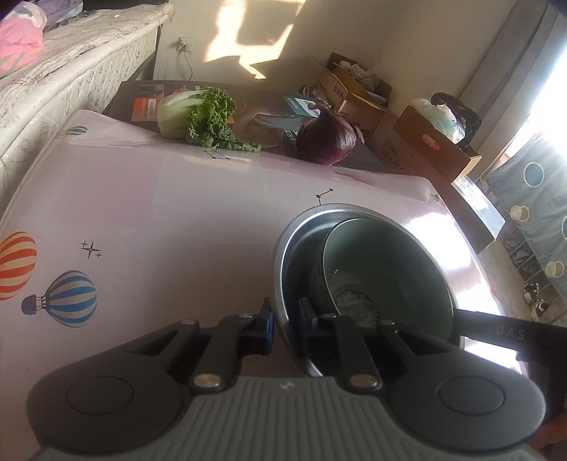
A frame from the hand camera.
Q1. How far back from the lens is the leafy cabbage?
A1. about 309 mm

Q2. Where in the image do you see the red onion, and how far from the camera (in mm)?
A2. x=326, y=137, 383 mm

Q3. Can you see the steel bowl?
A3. yes

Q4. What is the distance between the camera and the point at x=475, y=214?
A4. about 718 mm

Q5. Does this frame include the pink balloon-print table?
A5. yes

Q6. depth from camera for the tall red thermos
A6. I can't tell, because I don't see any tall red thermos.

